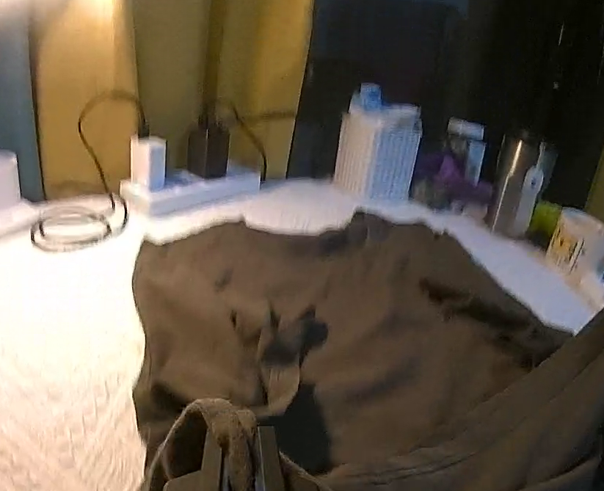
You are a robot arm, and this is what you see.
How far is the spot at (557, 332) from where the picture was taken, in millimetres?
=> 402 millimetres
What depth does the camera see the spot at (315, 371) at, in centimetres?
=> 30.6 centimetres
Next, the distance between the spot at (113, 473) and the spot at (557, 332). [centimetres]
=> 41.7 centimetres
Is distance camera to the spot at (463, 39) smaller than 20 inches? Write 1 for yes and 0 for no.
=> 0
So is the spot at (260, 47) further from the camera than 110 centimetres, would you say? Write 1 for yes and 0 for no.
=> 0
